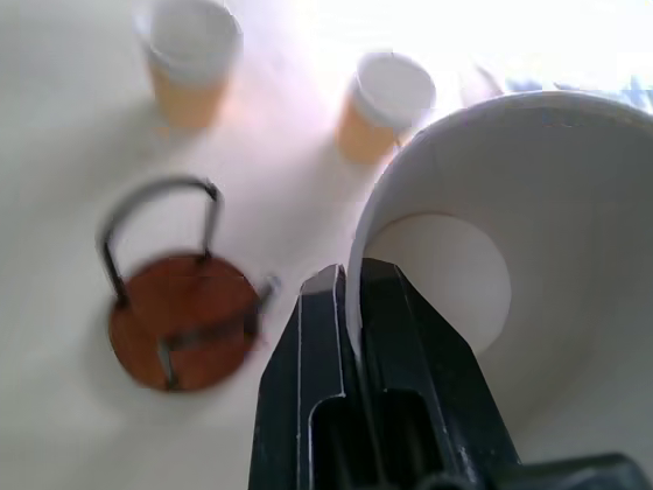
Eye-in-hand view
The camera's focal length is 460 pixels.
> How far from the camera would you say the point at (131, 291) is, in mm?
Maybe 301mm.
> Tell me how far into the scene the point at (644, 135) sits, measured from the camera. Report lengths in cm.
About 7.5cm.
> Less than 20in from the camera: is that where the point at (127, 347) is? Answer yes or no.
yes
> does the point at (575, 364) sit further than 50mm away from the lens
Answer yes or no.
yes
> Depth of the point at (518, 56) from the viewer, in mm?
I'd say 605mm.
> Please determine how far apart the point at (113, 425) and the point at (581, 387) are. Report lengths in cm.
That's roughly 26.6cm.
